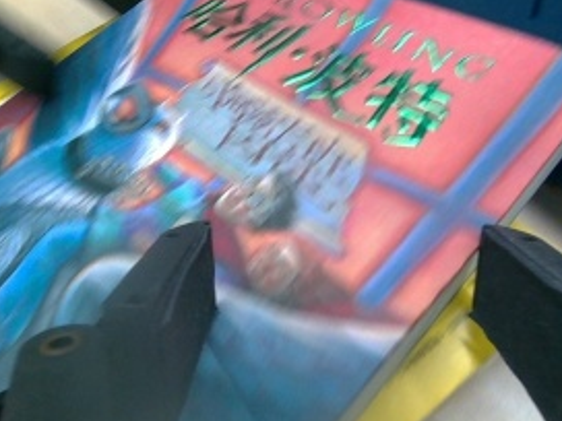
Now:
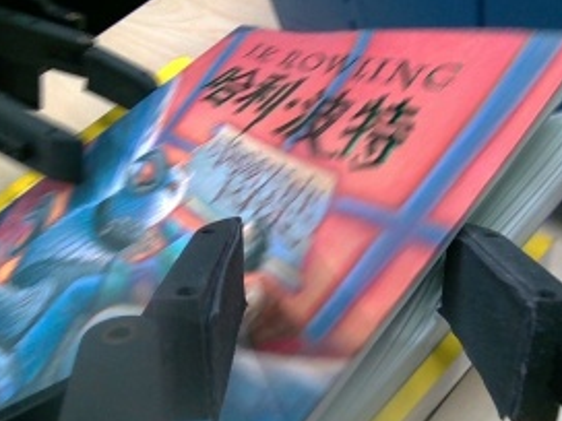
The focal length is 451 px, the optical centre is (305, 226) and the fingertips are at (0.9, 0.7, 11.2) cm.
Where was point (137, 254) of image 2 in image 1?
[129, 200]
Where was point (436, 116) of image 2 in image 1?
[472, 107]
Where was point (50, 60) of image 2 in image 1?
out of view
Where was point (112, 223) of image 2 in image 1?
[91, 164]
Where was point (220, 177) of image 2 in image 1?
[223, 121]
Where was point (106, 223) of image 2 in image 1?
[83, 164]
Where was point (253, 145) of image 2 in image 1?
[257, 90]
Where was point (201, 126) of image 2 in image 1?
[188, 62]
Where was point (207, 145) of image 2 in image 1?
[200, 83]
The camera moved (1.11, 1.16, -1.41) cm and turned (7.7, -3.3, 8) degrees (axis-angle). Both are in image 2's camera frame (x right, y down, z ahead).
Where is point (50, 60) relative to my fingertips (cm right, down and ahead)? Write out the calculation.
Match in image 1: out of view, so can't triangulate
Depth by eye ≈ 21.7 cm
Right of the camera ≈ -12.4 cm
Down from the camera ≈ -8.1 cm
From the fingertips = (right, down, depth) − fingertips = (-12.4, -8.1, 21.7) − (0.9, 0.7, 11.2) = (-13.3, -8.8, 10.5) cm
Between the fingers? no
